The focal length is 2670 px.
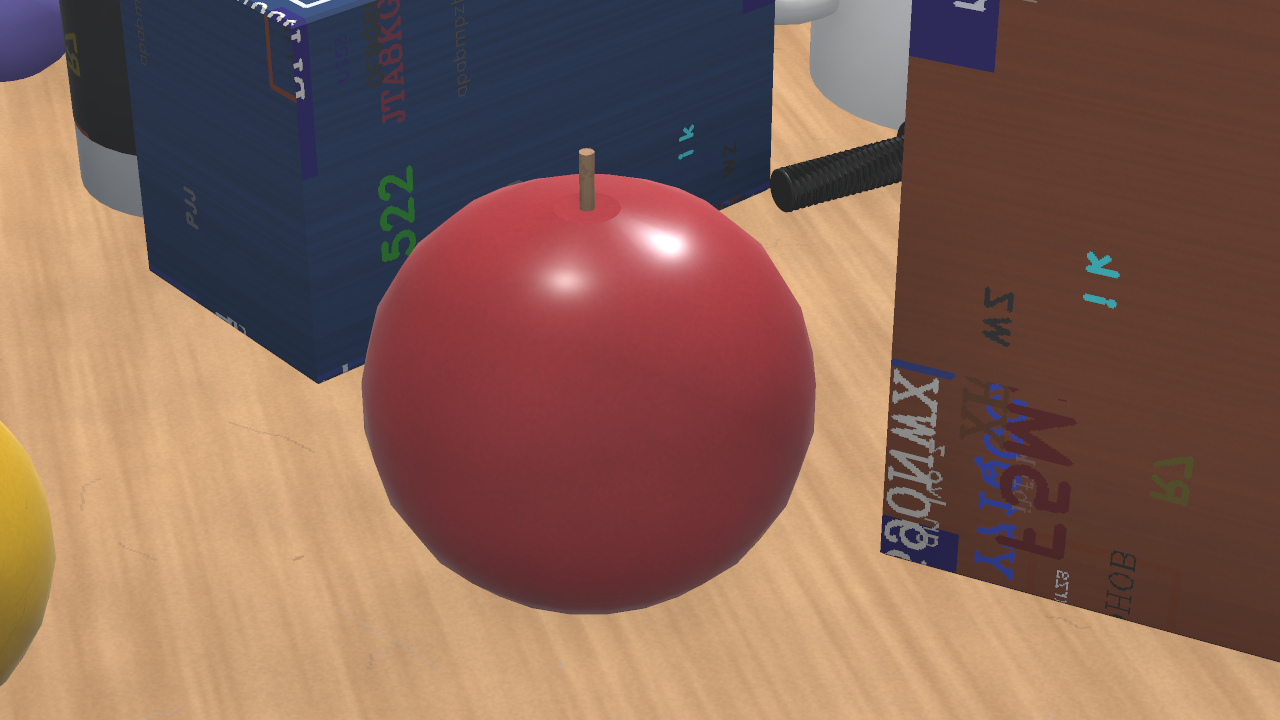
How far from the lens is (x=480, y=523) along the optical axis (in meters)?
0.42

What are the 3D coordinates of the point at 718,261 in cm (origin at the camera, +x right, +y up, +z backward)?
(1.3, 1.6, -42.9)

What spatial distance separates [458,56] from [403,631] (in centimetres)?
11.8

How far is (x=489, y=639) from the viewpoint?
0.45 metres

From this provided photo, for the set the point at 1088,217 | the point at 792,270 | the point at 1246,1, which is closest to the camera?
the point at 1246,1

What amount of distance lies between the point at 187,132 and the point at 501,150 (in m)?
0.06

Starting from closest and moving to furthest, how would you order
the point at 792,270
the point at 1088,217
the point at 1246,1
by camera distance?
the point at 1246,1
the point at 1088,217
the point at 792,270

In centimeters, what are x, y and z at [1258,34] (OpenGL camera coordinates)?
(9.1, 4.8, -39.3)

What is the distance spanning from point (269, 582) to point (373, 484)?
0.03m

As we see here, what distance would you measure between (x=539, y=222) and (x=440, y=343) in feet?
0.09

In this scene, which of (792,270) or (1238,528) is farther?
(792,270)

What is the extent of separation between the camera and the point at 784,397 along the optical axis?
0.43 m

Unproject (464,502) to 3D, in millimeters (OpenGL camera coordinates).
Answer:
(-28, -23, -424)

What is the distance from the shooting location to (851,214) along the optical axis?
578 millimetres

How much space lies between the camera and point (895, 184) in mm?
590

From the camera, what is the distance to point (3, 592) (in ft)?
1.34

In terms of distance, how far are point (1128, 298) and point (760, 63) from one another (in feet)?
0.53

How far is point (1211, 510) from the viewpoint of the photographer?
436 mm

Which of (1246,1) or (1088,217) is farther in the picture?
(1088,217)

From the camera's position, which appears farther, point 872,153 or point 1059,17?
point 872,153

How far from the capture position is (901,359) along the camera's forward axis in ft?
1.47

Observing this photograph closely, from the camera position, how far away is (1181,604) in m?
0.45

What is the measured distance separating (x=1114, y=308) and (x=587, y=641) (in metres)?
0.10
